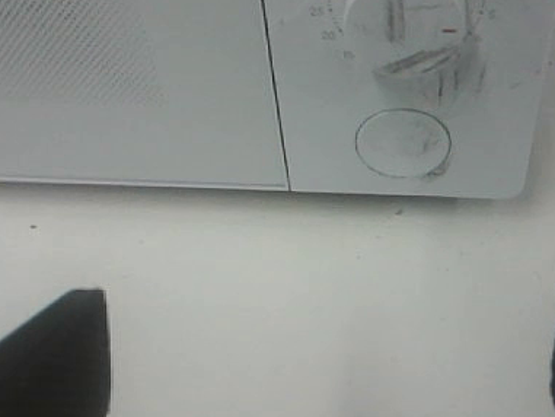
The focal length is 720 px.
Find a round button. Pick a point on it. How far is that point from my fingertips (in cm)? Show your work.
Where the fingertips would meet: at (333, 338), depth ≈ 12.0 cm
Round button: at (398, 142), depth ≈ 27.0 cm
Ahead = object depth - fingertip depth = 27.0 - 12.0 = 15.0 cm
Right of the fingertips ≈ 2.4 cm
Down from the fingertips ≈ -3.4 cm
Total distance = √(ahead² + right² + down²) = √(15.0² + 2.4² + (-3.4)²) = 15.6 cm
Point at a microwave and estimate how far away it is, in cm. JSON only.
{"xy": [260, 9], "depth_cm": 23.7}
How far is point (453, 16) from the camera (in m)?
0.212
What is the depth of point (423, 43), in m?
0.218
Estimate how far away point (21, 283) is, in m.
0.292
